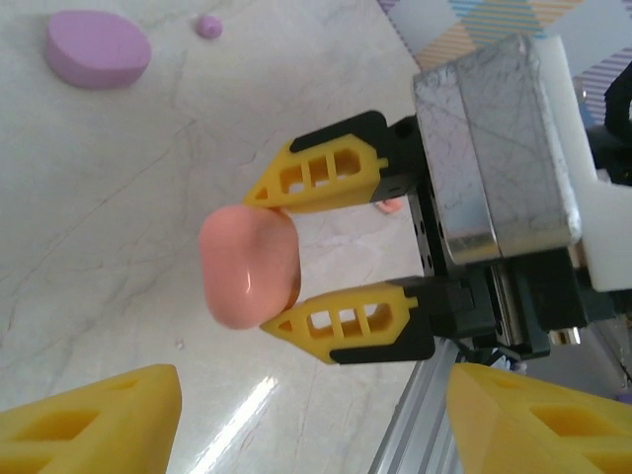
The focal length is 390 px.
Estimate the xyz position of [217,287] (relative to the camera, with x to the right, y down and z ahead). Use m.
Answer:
(-0.030, 0.016, 0.125)

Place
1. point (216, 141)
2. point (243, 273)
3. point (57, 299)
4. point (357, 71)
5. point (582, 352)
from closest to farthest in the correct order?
point (243, 273), point (57, 299), point (216, 141), point (357, 71), point (582, 352)

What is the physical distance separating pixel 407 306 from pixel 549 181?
0.075m

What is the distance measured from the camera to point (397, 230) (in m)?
0.413

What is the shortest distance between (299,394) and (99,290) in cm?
14.3

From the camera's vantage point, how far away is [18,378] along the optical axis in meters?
0.170

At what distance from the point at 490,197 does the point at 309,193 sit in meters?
0.085

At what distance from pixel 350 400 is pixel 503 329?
186mm

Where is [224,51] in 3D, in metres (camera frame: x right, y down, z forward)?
(-0.074, -0.162, 0.334)

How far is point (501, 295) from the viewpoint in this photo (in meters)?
0.126

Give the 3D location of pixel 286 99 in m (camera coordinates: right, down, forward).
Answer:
(-0.022, -0.133, 0.369)

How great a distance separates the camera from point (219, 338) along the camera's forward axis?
0.239 m

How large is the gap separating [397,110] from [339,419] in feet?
1.314

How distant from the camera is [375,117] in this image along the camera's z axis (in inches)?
5.44

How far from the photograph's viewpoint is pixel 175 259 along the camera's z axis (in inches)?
9.38

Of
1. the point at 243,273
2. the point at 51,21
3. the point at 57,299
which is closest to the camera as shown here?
the point at 243,273

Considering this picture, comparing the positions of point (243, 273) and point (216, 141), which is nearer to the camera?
point (243, 273)

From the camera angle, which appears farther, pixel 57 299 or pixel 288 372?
pixel 288 372

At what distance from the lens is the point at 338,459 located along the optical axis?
264 mm

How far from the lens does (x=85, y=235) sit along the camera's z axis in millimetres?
209

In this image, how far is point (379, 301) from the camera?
0.451 ft

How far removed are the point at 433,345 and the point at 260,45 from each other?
0.339 metres

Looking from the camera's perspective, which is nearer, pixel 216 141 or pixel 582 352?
pixel 216 141
